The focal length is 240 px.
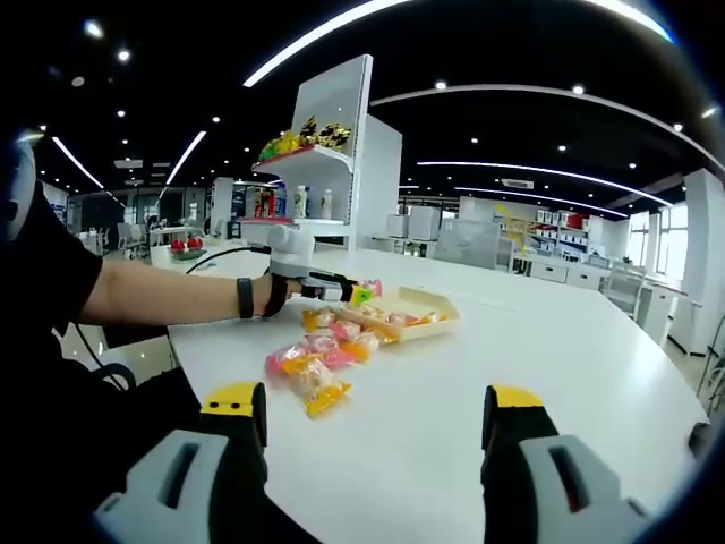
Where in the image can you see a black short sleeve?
(45,283)

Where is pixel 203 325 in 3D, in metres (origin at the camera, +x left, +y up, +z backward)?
(0.278, -0.086, -0.315)

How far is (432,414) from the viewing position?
0.198 m

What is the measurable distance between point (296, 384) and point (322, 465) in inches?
4.14

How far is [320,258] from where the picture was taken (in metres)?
1.007

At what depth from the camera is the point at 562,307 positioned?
53.3cm

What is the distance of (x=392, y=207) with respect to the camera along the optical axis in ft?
12.010

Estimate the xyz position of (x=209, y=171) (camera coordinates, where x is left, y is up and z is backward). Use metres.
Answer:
(4.543, 2.832, -5.057)

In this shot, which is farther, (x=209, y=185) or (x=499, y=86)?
(x=209, y=185)

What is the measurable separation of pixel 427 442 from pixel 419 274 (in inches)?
27.45

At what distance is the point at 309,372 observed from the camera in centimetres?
21.7

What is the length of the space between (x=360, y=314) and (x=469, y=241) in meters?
1.401

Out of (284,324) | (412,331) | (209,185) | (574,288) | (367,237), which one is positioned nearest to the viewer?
(412,331)

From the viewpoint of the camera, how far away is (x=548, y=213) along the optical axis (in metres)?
4.657

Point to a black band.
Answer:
(246, 298)

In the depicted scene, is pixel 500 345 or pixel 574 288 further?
pixel 574 288

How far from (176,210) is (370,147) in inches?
222.19

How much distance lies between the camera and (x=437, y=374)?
0.266 metres

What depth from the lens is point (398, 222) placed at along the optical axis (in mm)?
2863
